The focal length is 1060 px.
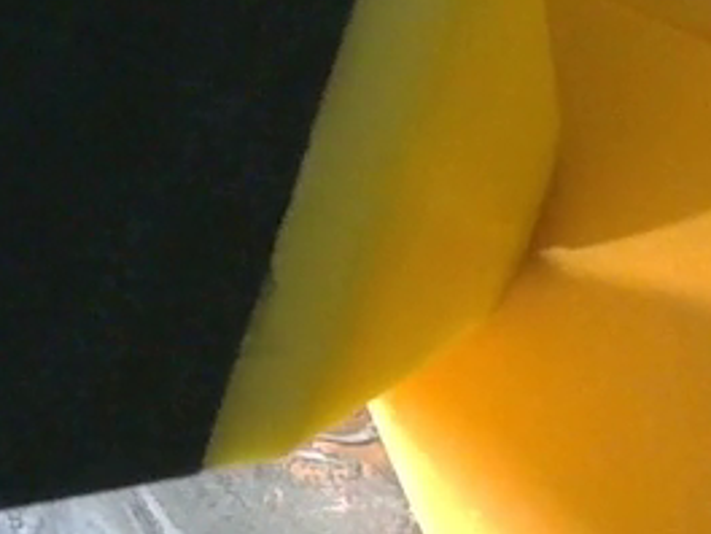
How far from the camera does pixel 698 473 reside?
3.04 inches

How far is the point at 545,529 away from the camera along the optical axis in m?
0.083

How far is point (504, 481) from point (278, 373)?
0.126 ft

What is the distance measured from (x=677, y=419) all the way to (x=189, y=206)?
46 mm

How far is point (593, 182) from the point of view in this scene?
0.269 ft

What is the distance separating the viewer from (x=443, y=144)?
0.187 feet

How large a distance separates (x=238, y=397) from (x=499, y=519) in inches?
1.61

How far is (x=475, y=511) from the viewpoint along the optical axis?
0.285 feet

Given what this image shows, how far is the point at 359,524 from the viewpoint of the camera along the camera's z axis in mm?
97

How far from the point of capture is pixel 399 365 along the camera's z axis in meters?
0.064

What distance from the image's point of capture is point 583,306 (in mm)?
82

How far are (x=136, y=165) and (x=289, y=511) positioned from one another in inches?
2.38

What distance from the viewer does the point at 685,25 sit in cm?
8.0

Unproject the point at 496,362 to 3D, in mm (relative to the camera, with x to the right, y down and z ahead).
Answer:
(12, 8, 85)

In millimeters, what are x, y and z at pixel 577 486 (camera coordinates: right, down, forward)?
(18, 18, 82)

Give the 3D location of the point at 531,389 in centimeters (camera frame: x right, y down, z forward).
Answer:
(1.4, 1.0, 8.4)

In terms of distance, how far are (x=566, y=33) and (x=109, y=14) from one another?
0.154ft
